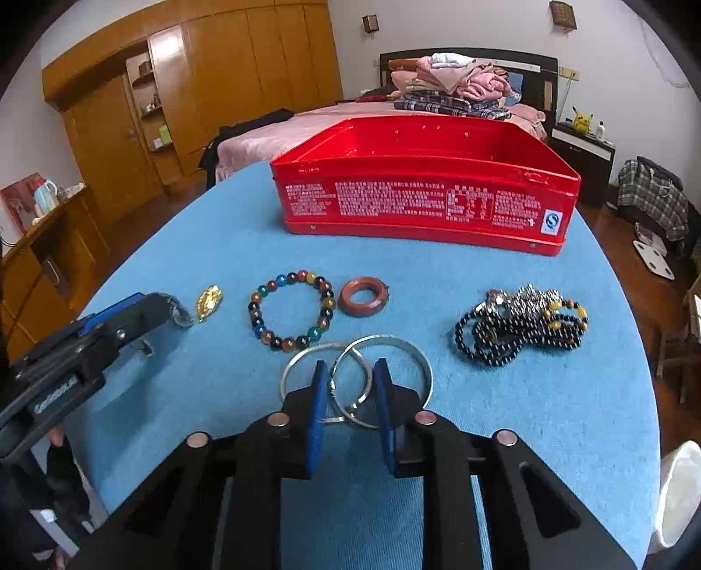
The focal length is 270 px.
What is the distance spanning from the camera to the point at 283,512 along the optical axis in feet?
0.271

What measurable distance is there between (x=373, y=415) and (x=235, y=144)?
4.752 feet

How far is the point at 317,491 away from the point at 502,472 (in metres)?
0.074

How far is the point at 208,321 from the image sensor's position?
0.553 feet

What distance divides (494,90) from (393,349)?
4.579 ft

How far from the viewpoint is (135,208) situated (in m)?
2.397

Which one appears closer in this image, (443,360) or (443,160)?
(443,360)

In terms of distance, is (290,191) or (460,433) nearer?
(460,433)

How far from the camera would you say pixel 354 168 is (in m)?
0.170

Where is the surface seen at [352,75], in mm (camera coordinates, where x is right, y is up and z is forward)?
(19, 2864, 2559)

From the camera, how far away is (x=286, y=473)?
0.205 feet

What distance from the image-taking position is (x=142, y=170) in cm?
220.6

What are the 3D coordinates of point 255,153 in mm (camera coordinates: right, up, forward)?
(-375, 576, 907)

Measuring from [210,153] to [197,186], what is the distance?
122.5 centimetres

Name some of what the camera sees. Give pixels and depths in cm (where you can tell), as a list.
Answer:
- brown ring (363, 296)
- open red tin box (420, 205): 17.6 cm
- multicoloured bead bracelet (291, 311)
- white container (678, 495)

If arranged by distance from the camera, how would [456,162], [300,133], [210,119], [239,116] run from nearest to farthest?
[456,162] → [300,133] → [210,119] → [239,116]

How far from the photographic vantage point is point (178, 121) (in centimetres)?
193.4

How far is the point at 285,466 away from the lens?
62 mm
